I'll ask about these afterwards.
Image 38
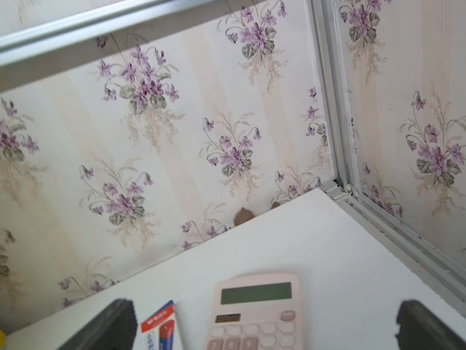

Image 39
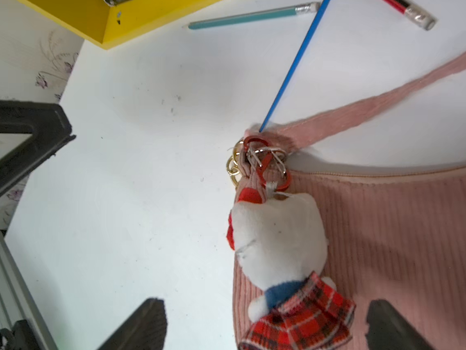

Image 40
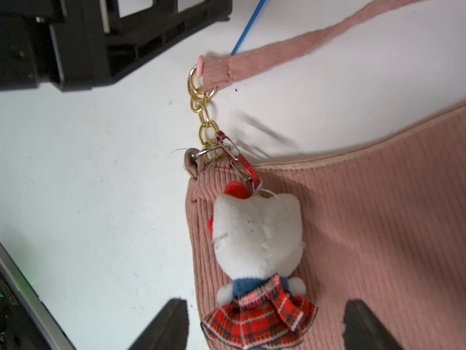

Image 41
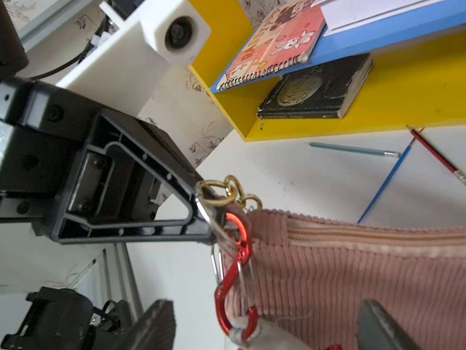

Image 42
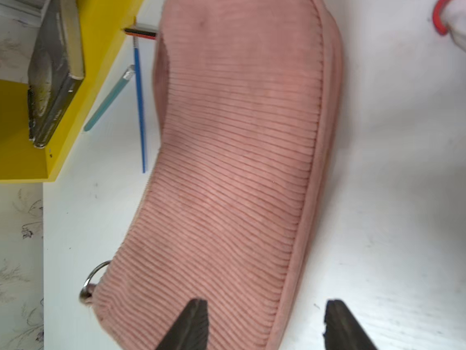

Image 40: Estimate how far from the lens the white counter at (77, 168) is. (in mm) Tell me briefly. Somewhere near 321 mm.
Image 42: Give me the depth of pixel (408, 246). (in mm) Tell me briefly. 118 mm.
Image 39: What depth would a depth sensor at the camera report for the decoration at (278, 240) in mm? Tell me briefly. 145 mm.
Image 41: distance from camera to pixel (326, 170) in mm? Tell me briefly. Looks like 423 mm.
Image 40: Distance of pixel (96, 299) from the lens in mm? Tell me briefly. Roughly 290 mm.
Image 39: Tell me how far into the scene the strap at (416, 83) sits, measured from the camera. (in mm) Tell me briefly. Depth: 162 mm.
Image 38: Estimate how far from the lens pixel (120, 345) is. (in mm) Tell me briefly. Looks like 101 mm.
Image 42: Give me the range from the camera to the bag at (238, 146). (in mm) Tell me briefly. Looks like 157 mm.
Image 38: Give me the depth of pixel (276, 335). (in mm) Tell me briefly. Looks like 321 mm.
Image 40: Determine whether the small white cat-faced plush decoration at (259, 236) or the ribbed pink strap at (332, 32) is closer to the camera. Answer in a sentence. The nearer one is the small white cat-faced plush decoration.
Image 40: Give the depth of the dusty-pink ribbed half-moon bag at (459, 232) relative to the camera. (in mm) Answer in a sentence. The camera is 136 mm from the dusty-pink ribbed half-moon bag at (459, 232).
